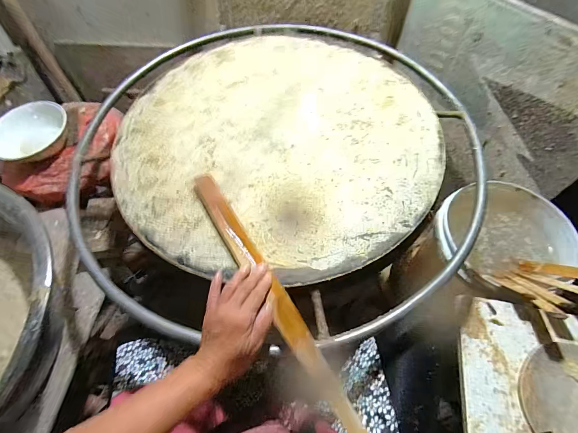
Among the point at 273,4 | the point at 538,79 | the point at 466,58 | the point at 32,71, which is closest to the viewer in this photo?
the point at 538,79

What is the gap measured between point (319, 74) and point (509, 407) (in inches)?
28.69

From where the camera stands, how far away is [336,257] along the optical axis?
47.8 centimetres

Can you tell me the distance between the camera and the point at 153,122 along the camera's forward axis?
639mm

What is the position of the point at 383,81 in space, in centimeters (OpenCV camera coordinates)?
(21.0, -29.8, 67.9)

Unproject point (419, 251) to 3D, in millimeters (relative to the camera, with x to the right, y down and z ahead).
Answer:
(414, 111, 973)

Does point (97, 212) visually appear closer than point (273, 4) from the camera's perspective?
Yes

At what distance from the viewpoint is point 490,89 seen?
792mm

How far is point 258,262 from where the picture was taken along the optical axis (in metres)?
0.471

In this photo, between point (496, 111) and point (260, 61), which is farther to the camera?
point (496, 111)

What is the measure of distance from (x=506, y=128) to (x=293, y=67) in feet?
1.898

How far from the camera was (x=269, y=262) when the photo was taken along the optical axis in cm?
47.3

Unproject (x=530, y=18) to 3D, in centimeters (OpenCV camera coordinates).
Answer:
(52.0, -42.8, 66.2)

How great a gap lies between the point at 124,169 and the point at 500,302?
30.19 inches

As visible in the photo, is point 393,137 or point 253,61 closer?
point 393,137

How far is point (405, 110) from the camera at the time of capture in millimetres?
633

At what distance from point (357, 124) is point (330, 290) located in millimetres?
440

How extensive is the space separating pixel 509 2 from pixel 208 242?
82.8cm

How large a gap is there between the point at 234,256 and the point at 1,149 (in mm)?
725

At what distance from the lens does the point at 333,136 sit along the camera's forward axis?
600mm

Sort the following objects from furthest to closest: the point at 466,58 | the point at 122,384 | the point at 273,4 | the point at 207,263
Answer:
the point at 273,4 → the point at 466,58 → the point at 122,384 → the point at 207,263

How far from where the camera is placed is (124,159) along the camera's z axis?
0.589 m

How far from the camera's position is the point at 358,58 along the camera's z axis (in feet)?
2.355
